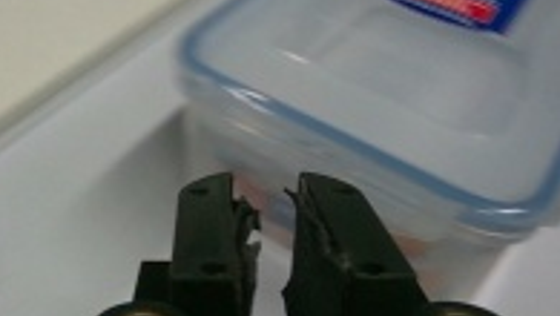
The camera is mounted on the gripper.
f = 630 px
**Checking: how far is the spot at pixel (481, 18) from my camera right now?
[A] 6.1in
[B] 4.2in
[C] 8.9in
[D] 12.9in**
C

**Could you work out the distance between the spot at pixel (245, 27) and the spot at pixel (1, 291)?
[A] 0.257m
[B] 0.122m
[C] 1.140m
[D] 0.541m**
B

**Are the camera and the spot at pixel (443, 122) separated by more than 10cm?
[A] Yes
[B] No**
A

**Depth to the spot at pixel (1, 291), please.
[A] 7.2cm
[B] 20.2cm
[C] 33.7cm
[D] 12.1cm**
B

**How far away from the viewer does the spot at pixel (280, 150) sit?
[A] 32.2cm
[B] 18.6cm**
B

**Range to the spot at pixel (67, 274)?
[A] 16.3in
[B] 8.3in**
B

